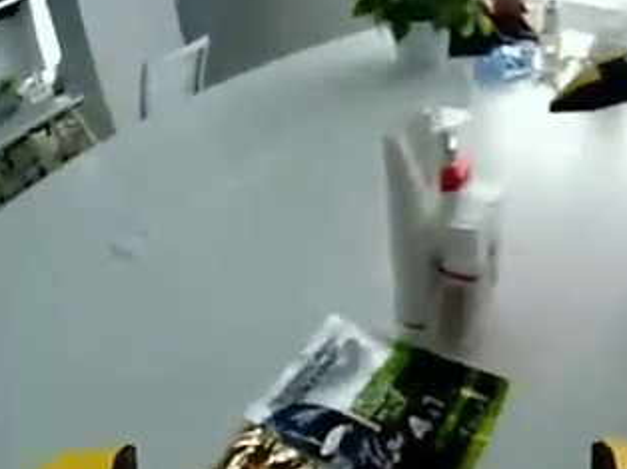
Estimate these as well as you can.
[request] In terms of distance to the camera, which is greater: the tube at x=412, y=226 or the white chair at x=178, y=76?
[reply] the white chair
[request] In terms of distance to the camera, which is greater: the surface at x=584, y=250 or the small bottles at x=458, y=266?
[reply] the surface at x=584, y=250
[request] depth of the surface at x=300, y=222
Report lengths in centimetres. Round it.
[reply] 50 cm
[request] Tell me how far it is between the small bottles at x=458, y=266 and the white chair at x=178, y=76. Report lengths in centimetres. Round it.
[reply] 125 cm
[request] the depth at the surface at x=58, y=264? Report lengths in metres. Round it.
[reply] 0.53 m
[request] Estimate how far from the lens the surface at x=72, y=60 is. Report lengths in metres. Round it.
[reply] 2.28 m
